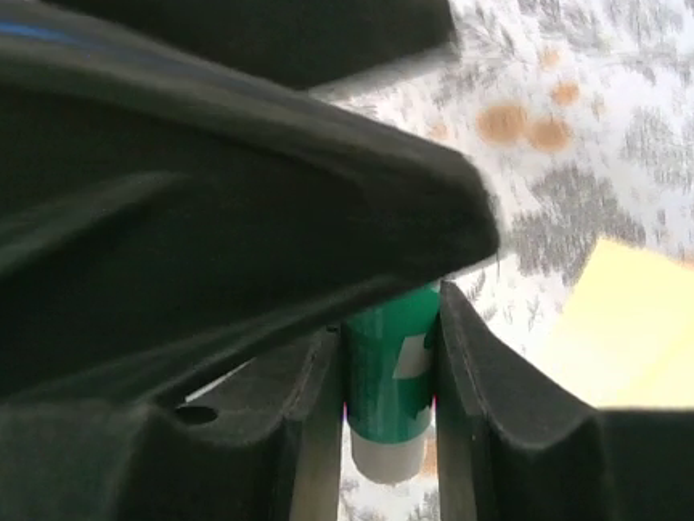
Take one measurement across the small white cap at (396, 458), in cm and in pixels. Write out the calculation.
Real size ≈ 1.5 cm
Edges: (352, 458), (423, 458)
Apparent size = 423 − 352 = 71 px
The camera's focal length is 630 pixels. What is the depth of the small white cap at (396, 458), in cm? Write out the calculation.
Depth = focal length × real size ÷ apparent size = 630 × 1.5 ÷ 71 = 13.3 cm
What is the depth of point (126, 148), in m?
0.058
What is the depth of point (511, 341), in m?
0.433
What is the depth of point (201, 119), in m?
0.058
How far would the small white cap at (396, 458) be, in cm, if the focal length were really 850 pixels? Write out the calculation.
Depth = focal length × real size ÷ apparent size = 850 × 1.5 ÷ 71 = 18.0 cm
